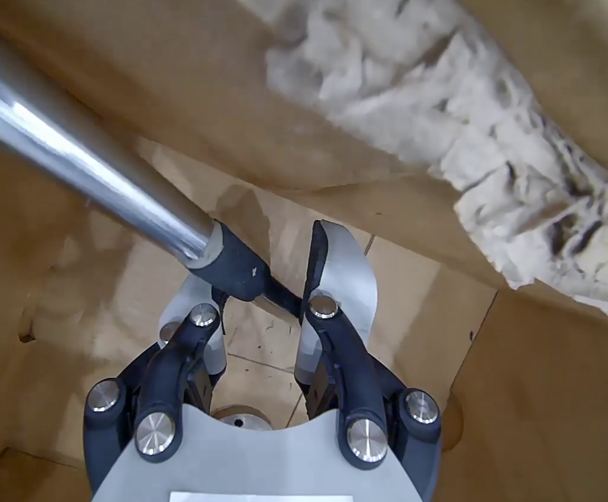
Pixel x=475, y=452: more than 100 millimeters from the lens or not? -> yes
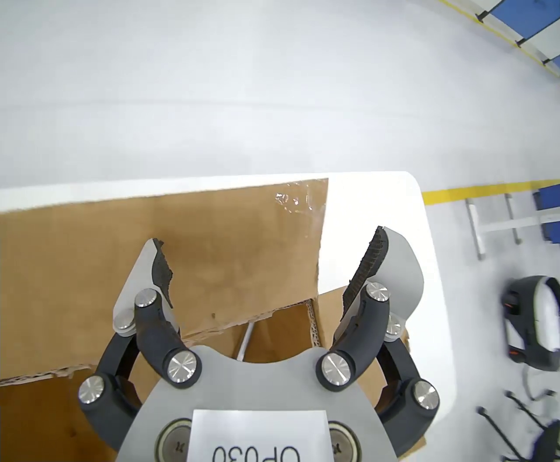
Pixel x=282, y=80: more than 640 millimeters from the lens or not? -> yes
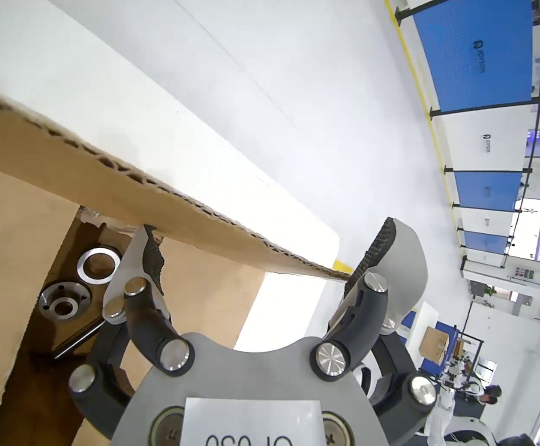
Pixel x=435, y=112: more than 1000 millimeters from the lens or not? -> yes
